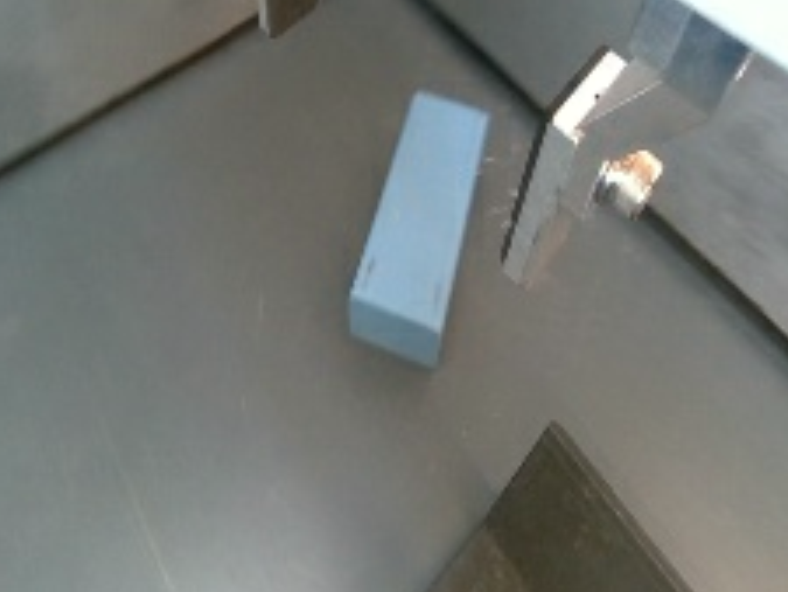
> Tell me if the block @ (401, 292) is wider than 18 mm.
yes
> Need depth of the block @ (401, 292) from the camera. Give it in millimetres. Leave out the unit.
229
